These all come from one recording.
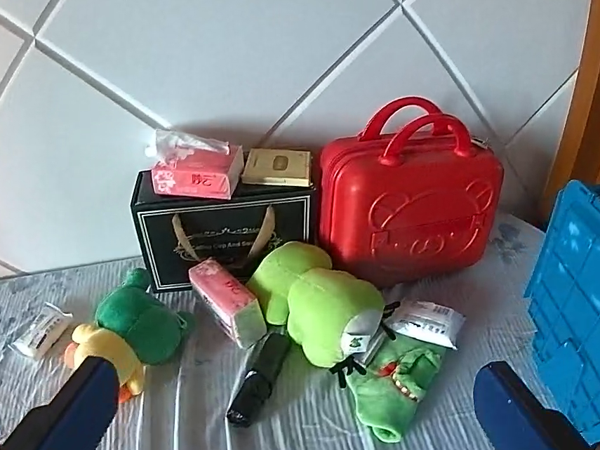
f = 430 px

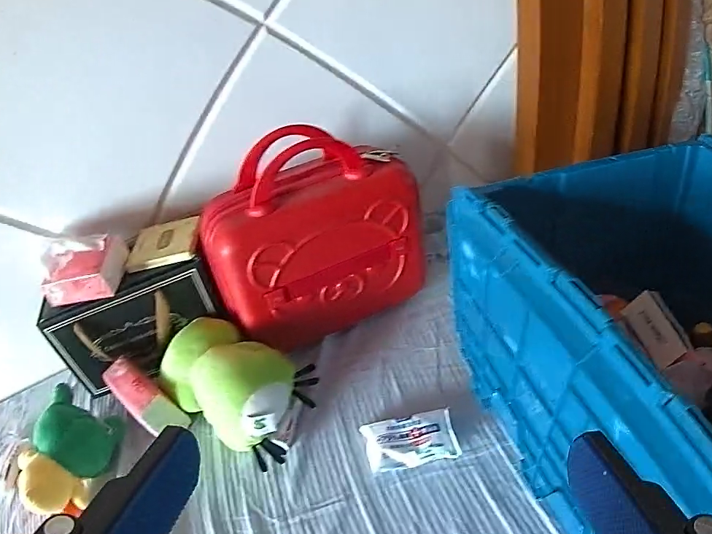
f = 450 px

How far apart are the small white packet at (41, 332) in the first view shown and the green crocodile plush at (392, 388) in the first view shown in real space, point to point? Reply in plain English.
Just about 54.7 cm.
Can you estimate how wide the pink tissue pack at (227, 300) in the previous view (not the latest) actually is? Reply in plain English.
Probably around 6.0 cm.
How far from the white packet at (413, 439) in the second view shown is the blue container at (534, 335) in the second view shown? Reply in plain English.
They're about 26.8 cm apart.
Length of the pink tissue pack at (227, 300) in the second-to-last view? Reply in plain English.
Roughly 14.5 cm at its longest.
